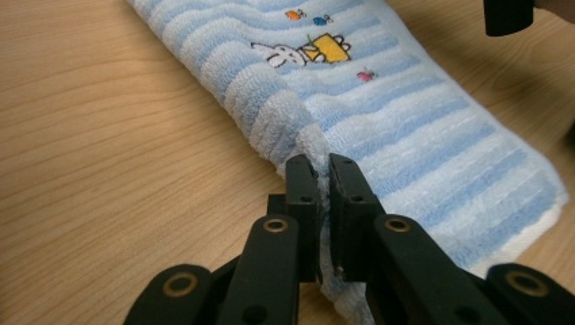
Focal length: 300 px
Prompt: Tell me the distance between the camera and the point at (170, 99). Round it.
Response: 15 centimeters

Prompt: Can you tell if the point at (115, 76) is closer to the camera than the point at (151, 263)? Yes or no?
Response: no

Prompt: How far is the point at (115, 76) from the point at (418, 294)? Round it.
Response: 16 centimeters

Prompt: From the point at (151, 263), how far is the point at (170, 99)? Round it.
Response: 8 centimeters

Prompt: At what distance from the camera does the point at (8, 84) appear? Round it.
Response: 14 centimeters

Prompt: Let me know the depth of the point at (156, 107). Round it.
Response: 14 centimeters

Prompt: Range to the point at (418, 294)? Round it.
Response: 5 centimeters

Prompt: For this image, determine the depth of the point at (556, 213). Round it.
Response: 12 centimeters

